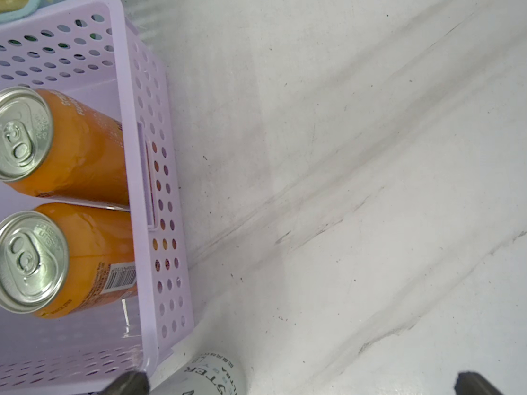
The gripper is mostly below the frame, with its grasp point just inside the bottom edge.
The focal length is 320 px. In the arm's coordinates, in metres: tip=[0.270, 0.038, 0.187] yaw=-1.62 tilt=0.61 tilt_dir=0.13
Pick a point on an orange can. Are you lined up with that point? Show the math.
Orange can: pixel (50, 145)
Going straight down, the gripper lands at: (330, 303)
Offset right in the picture: about -0.158 m
Offset up in the picture: about 0.096 m
Picture right, in the arm's axes = (cos(yaw), sin(yaw)) = (cos(-1.62), sin(-1.62)) = (-0.049, -0.999)
Picture up, in the arm's axes = (-sin(yaw), cos(yaw)) = (0.999, -0.049)
Move = offset right * picture right + offset up * picture up = -0.158 * (-0.049, -0.999) + 0.096 * (0.999, -0.049) = (0.104, 0.153) m
New position = tip + move = (0.270, 0.038) + (0.104, 0.153) = (0.374, 0.191) m
Distance to move = sqrt(0.104^2 + 0.153^2) = 0.185 m
Lined up (within 0.02 m)? 0.185 >= 0.02, so no
